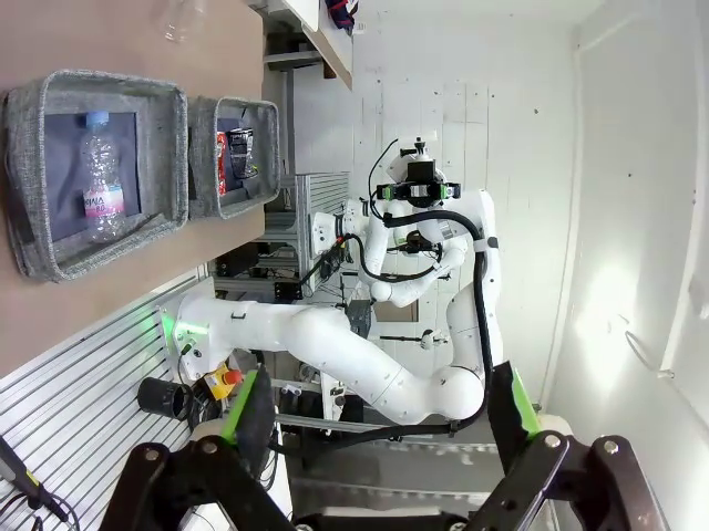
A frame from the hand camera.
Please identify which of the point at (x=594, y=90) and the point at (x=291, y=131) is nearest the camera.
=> The point at (x=594, y=90)
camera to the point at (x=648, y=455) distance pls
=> 1.78 m
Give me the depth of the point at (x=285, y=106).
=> 3.51 m
